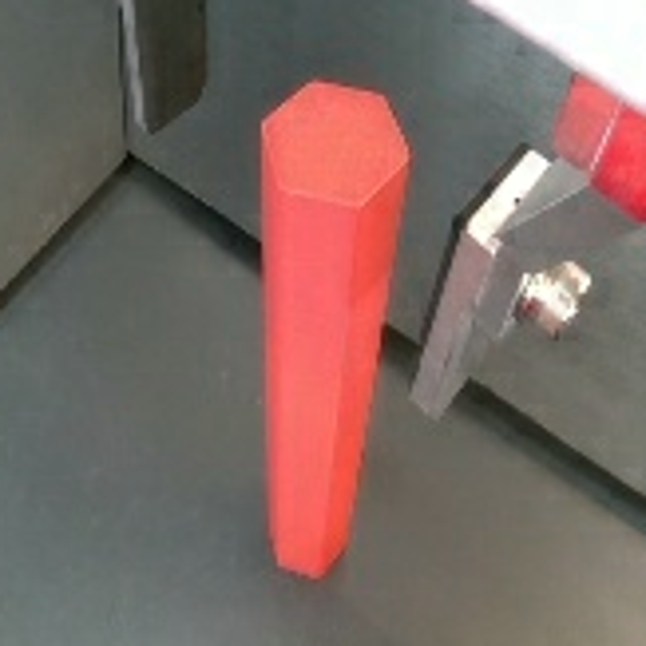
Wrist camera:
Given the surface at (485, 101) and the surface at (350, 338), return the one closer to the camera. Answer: the surface at (350, 338)
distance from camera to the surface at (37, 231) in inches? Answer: around 12.1 inches
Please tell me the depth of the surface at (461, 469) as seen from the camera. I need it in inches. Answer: around 10.7 inches
